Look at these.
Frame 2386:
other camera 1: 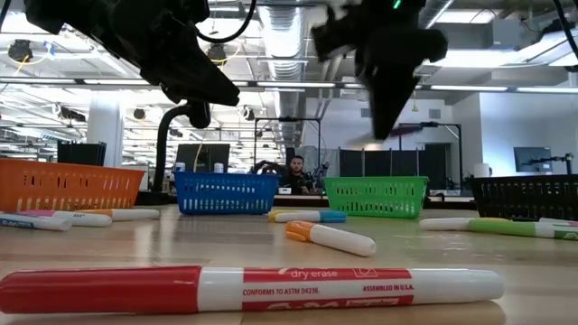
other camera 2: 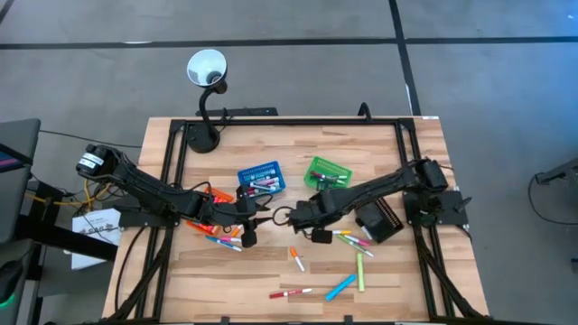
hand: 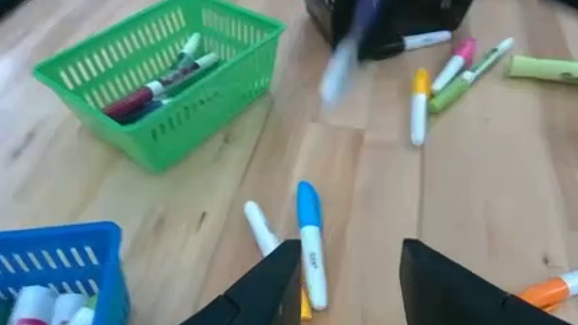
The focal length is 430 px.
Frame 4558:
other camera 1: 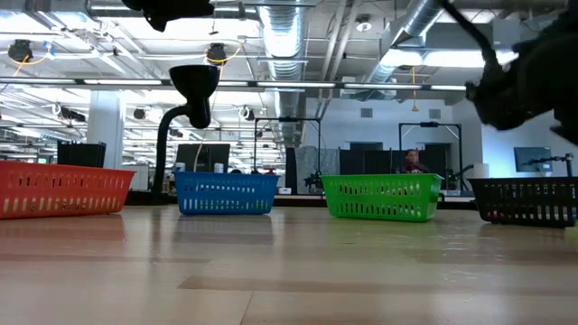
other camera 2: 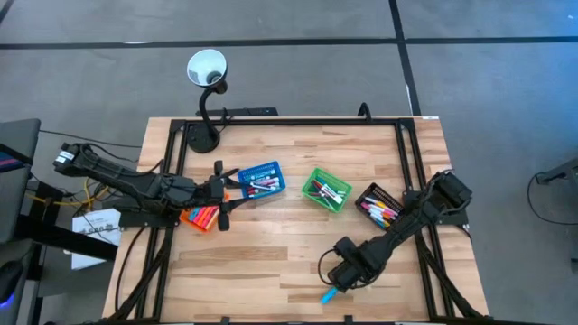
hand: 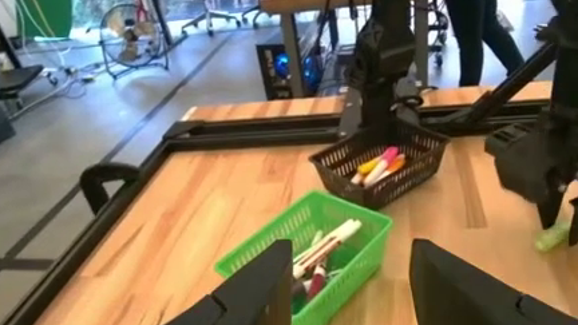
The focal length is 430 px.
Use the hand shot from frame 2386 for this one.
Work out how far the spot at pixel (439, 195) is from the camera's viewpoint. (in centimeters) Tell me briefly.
I'd estimate 28.6 cm.

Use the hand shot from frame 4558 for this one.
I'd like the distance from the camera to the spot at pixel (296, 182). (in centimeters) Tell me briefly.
Somewhere near 62.4 cm.

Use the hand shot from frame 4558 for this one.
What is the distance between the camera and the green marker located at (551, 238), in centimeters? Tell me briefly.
Depth: 42.7 cm.

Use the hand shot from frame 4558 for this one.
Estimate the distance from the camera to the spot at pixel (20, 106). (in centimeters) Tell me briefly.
Depth: 395.9 cm.

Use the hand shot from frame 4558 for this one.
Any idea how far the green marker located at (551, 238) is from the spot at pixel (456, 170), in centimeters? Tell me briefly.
Just about 17.0 cm.

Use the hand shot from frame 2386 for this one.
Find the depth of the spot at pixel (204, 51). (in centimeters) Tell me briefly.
Around 40.3 cm.

